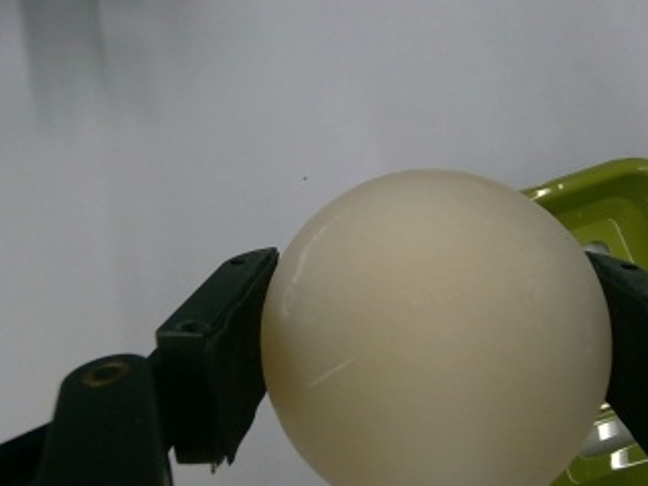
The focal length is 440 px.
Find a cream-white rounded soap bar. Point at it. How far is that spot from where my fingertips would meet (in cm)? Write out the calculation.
Where the fingertips would meet: at (416, 276), depth ≈ 11.2 cm
Cream-white rounded soap bar: at (438, 347), depth ≈ 7.2 cm
Forward = object depth - fingertip depth = 7.2 - 11.2 = -4.0 cm
Right of the fingertips ≈ 0.0 cm
Down from the fingertips ≈ 0.9 cm
Total distance = √(forward² + right² + down²) = √((-4.0)² + 0.0² + 0.9²) = 4.1 cm
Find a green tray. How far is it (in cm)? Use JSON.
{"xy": [622, 203], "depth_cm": 17.8}
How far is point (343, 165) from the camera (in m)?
0.206
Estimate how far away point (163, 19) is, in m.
0.227
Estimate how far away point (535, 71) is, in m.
0.208
